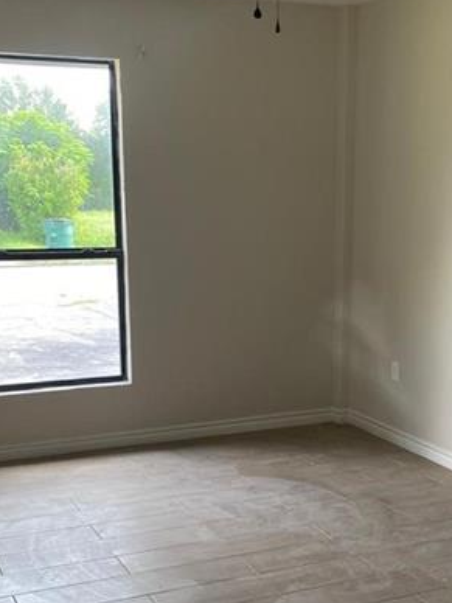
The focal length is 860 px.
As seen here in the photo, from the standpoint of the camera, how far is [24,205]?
479 centimetres

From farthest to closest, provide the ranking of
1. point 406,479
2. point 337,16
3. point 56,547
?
point 337,16 → point 406,479 → point 56,547

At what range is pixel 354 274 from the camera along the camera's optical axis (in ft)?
17.7

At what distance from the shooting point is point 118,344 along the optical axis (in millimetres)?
5094

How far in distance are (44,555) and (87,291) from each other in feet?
6.12

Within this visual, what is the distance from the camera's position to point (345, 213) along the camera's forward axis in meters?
5.38

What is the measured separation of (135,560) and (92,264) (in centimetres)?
203

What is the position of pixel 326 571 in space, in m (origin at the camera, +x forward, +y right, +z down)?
(3.27, 0.40, 1.06)

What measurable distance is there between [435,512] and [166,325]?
6.47ft

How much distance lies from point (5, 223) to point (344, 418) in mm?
2426

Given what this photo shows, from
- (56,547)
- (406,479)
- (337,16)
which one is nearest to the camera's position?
(56,547)

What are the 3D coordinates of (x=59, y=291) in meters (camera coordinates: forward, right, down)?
(4.93, -0.94, -0.05)

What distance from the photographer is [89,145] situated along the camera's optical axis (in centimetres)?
490

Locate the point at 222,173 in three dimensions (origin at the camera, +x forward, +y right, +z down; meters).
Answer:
(5.12, -0.01, -0.74)

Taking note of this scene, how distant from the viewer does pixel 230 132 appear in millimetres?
5111

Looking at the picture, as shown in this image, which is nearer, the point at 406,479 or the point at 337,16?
the point at 406,479

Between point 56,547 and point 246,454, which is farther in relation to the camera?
point 246,454

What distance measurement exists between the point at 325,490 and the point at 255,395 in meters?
1.23

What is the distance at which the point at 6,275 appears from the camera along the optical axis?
15.8ft

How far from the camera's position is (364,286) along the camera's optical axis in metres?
5.30

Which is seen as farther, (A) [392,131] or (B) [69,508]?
(A) [392,131]

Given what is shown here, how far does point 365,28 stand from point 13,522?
3.44 metres

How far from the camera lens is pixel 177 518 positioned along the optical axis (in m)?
3.87
